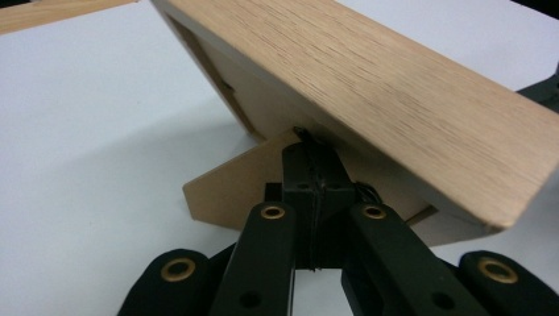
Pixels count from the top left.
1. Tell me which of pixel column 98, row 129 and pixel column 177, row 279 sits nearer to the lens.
pixel column 177, row 279
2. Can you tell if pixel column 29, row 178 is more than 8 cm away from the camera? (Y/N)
Y
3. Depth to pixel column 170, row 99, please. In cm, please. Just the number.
21.7
